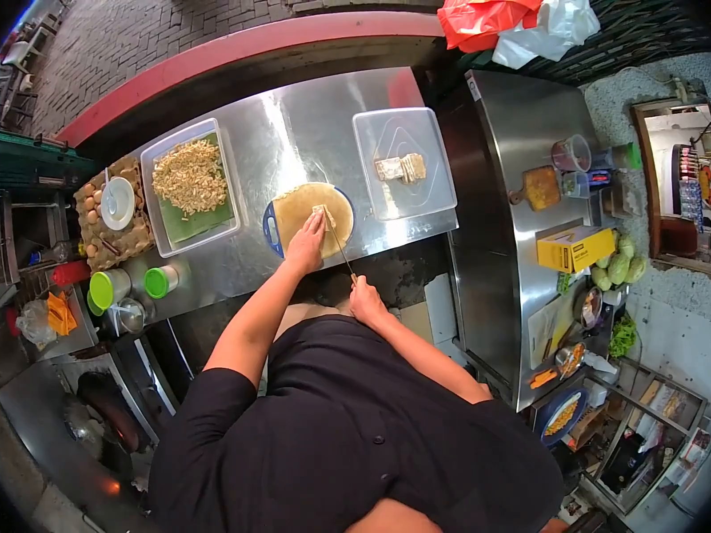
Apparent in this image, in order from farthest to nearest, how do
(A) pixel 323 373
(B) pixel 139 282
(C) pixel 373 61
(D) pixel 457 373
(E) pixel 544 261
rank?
(C) pixel 373 61
(E) pixel 544 261
(B) pixel 139 282
(D) pixel 457 373
(A) pixel 323 373

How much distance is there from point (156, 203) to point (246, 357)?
64.2cm

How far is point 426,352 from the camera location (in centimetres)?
51.6

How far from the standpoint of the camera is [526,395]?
39.58 inches

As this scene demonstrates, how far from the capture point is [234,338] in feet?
1.25

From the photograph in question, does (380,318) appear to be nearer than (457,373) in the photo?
No

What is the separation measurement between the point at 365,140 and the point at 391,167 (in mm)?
120

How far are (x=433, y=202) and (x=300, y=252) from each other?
448 mm

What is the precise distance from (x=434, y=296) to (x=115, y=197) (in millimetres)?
1699

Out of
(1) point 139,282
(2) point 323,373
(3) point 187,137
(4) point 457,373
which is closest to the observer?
(2) point 323,373

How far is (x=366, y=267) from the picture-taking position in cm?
158.7

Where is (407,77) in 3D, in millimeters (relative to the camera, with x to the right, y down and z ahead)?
(178, -659, 775)

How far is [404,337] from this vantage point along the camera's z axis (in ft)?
1.79

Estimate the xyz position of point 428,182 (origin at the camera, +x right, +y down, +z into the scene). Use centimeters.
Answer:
(23.0, -26.4, 81.0)

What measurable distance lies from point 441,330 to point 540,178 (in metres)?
1.19

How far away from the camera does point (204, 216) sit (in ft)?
2.36

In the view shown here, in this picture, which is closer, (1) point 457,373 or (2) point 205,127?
(1) point 457,373

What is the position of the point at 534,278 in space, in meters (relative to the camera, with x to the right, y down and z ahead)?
(0.687, 0.047, 0.887)

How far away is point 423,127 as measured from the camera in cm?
78.0

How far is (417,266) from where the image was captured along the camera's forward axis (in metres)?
1.65

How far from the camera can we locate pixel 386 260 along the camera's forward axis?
1.59 meters

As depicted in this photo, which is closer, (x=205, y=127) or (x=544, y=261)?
(x=205, y=127)

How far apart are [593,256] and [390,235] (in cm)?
78.7
